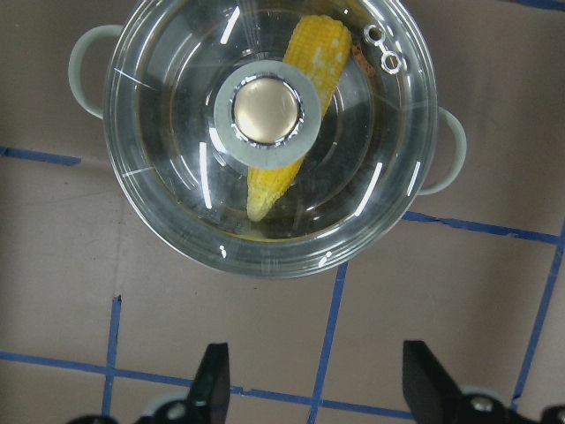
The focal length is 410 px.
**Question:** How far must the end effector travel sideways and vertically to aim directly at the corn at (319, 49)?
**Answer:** Right by 1.5 cm, up by 17.3 cm.

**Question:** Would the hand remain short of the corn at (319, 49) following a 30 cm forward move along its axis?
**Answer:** Nope.

